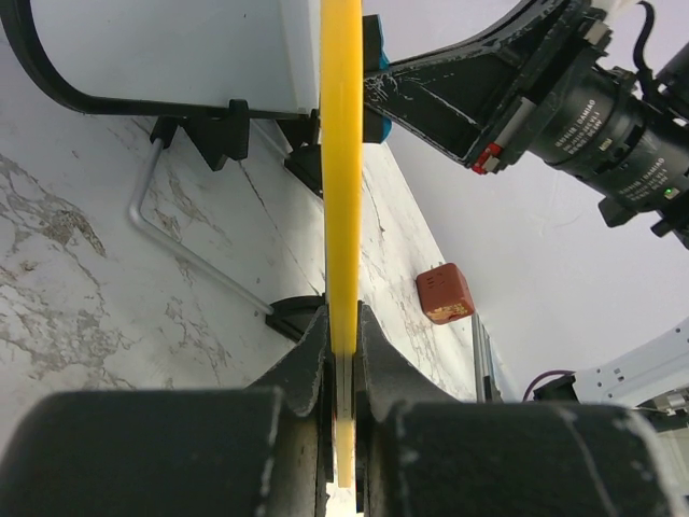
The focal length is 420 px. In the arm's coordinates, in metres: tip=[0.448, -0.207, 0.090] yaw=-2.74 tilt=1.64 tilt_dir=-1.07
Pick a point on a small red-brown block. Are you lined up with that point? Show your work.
Small red-brown block: pixel (444, 288)
Where the gripper would land if it went straight down: (189, 382)
Offset right in the picture ~ 0.301 m
Offset up in the picture ~ 0.274 m
Picture right, in the arm's axes = (cos(yaw), sin(yaw)) = (cos(-2.74), sin(-2.74)) = (-0.920, -0.391)
Picture up, in the arm's axes = (-sin(yaw), cos(yaw)) = (0.391, -0.920)
Move = offset right * picture right + offset up * picture up = 0.301 * (-0.920, -0.391) + 0.274 * (0.391, -0.920) = (-0.170, -0.370) m
Target = tip + move = (0.448, -0.207) + (-0.170, -0.370) = (0.278, -0.577) m
Length of the move = sqrt((-0.170)**2 + (-0.370)**2) = 0.407 m
Lined up (within 0.02 m)? 0.407 >= 0.02, so no
